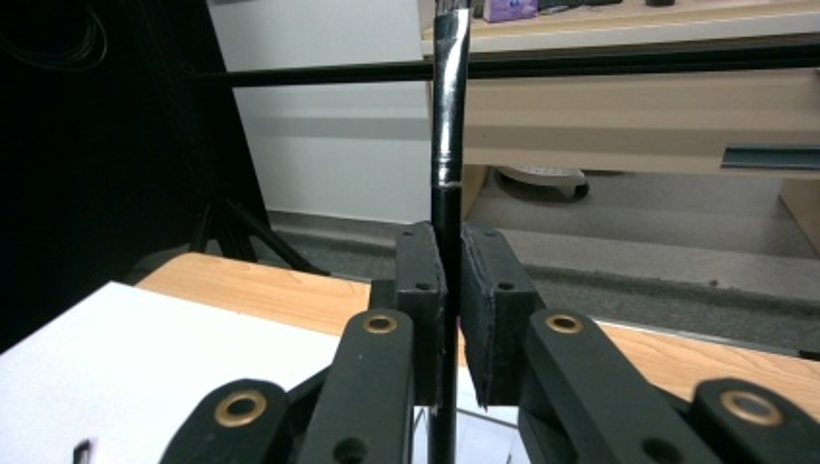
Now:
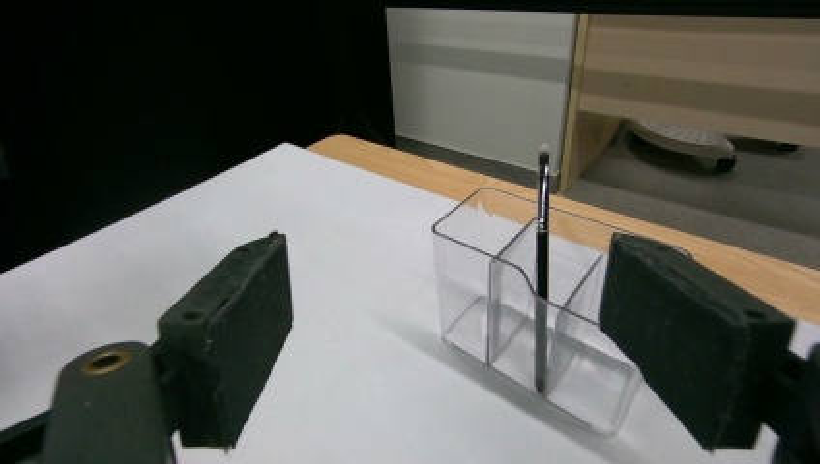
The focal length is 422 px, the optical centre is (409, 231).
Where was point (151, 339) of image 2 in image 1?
out of view
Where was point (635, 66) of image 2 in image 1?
[489, 119]
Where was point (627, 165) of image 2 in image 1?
[502, 204]
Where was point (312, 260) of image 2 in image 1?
out of view
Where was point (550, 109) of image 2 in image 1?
[421, 166]
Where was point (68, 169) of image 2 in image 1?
out of view
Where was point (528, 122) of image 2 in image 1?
[404, 181]
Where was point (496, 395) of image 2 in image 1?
out of view
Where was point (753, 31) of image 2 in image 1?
[577, 82]
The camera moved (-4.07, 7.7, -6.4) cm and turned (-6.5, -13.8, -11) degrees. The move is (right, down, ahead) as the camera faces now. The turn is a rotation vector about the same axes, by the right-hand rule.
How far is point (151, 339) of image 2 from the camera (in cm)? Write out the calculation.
Match in image 1: out of view, so can't triangulate
Depth ≈ 33.7 cm
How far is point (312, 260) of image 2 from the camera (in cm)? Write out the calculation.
Match in image 1: out of view, so can't triangulate
Depth ≈ 40.2 cm
